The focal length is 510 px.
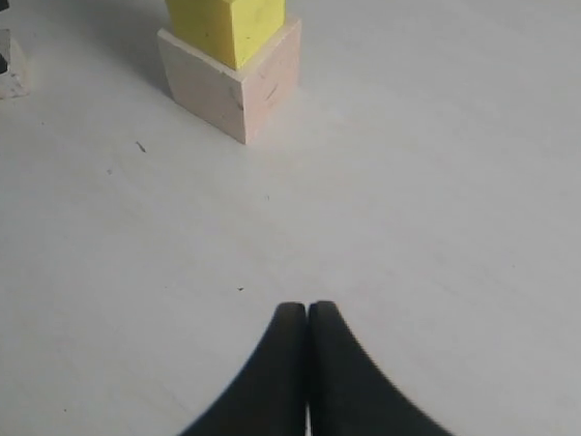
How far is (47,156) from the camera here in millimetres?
420

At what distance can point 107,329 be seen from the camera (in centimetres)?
36.3

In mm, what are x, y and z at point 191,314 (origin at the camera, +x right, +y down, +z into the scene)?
(-71, 68, 369)

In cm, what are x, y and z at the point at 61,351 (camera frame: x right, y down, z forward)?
(-15.5, 9.0, 35.6)

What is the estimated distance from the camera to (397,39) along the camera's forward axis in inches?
19.30

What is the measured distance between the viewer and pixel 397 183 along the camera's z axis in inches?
16.56

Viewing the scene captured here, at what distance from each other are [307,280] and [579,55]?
0.356m

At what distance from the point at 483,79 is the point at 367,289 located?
9.45 inches

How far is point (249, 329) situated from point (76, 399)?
0.119 meters

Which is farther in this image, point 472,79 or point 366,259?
point 472,79

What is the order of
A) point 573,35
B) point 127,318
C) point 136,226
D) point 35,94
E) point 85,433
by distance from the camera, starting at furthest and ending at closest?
point 573,35 → point 35,94 → point 136,226 → point 127,318 → point 85,433

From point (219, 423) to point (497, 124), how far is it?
0.441 metres

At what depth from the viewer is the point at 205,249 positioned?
0.391 metres

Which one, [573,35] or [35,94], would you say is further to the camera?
[573,35]

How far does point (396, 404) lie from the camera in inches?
3.06

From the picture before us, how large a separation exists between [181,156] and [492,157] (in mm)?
264

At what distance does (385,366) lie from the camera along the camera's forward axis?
0.356 meters

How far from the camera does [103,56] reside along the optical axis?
467mm

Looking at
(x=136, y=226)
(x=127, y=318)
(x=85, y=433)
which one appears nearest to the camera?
(x=85, y=433)

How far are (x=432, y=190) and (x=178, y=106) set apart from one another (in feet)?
0.753

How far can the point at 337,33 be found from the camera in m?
0.491

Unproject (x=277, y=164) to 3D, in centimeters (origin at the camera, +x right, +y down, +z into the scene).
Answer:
(-1.1, -4.5, 42.5)

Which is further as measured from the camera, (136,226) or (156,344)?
(136,226)
